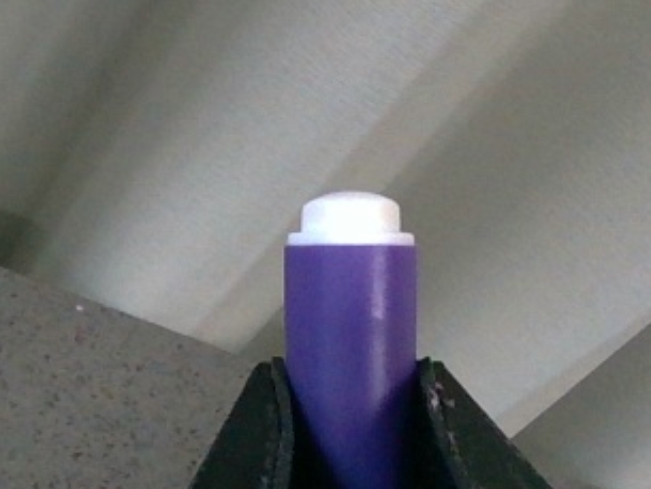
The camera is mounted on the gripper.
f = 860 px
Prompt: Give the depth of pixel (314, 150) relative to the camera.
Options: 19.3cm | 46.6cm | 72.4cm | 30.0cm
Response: 30.0cm

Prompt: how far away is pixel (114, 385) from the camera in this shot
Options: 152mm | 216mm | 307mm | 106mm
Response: 307mm

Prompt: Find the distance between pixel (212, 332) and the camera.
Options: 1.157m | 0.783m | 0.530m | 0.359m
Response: 0.359m

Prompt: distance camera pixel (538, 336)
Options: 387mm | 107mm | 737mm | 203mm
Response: 387mm

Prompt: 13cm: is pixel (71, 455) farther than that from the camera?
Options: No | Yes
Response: Yes

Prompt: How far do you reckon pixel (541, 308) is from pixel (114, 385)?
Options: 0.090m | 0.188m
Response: 0.188m

